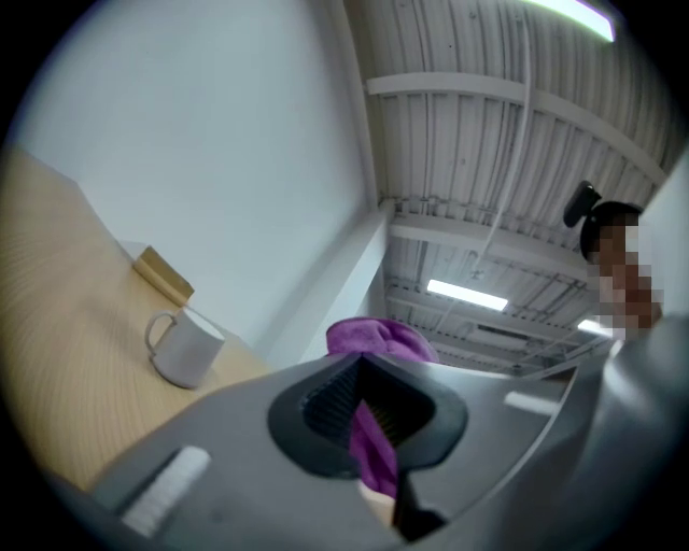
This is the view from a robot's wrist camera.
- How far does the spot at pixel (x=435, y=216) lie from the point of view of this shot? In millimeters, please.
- 1873 millimeters
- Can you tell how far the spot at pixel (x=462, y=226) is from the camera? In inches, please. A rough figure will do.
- 66 inches
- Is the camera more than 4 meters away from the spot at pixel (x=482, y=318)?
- no
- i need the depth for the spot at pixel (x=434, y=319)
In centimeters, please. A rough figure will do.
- 362 centimeters
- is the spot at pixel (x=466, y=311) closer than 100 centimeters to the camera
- no
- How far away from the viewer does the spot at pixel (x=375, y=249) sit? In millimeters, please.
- 1669 millimeters
